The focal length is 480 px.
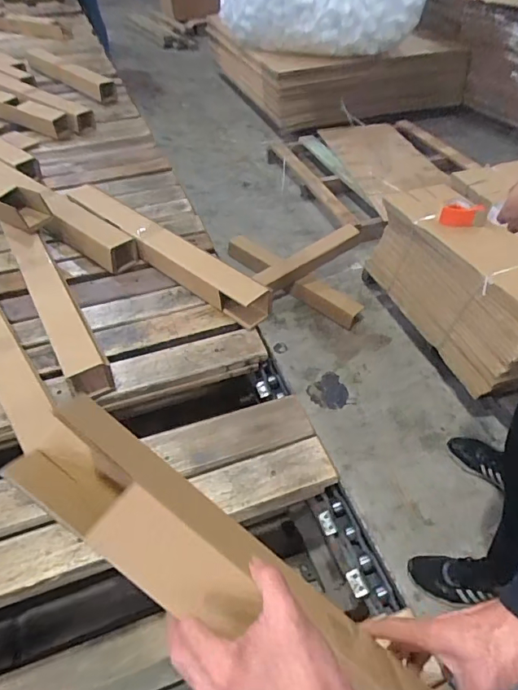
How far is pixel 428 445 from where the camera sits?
1.48m

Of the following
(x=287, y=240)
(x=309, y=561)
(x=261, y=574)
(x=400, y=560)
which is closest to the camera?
(x=261, y=574)

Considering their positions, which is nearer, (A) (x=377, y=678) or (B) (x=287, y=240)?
(A) (x=377, y=678)

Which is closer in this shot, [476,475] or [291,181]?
[476,475]

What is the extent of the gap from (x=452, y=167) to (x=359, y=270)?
0.94 metres

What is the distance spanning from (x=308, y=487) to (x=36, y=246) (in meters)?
0.85

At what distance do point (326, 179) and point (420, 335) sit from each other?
117.7cm

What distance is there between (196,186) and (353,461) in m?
1.76

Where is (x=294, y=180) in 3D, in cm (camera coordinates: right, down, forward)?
(18.8, -87.3, 254.0)

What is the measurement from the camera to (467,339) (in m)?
1.45

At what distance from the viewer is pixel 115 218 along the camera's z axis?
1205mm

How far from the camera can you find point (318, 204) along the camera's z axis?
8.002ft

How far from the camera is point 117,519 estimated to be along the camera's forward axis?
14.84 inches

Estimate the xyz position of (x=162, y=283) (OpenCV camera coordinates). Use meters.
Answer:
(-0.233, -0.148, 1.158)

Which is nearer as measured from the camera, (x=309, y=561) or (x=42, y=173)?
(x=309, y=561)

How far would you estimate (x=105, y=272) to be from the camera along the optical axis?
46.20 inches

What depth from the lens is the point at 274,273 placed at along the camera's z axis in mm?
1899

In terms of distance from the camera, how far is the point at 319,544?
1.03 m

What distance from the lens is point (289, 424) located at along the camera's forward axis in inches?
34.96

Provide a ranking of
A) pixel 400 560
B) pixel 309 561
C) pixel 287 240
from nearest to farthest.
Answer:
pixel 309 561 < pixel 400 560 < pixel 287 240

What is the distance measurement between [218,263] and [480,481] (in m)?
0.99

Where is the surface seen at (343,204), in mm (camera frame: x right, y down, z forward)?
(419, -700, 2379)

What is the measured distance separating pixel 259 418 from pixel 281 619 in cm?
55.5
